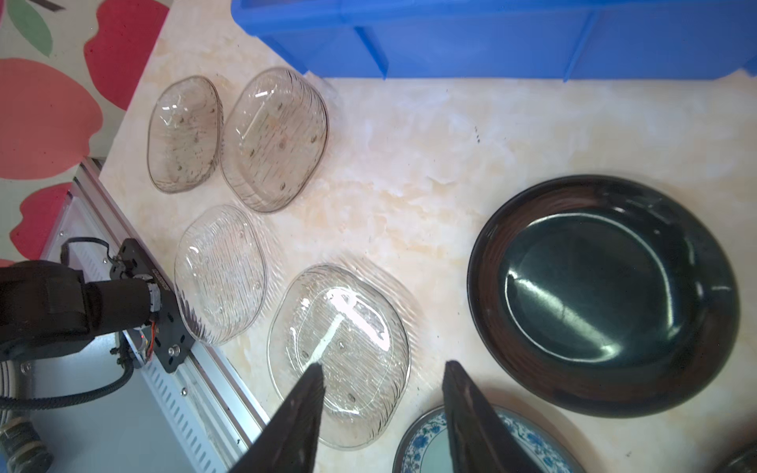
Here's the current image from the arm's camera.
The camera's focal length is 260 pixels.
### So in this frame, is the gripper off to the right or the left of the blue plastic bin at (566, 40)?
Left

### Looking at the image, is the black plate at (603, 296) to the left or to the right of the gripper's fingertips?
Right

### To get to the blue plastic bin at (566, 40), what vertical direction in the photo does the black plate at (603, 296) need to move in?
Up

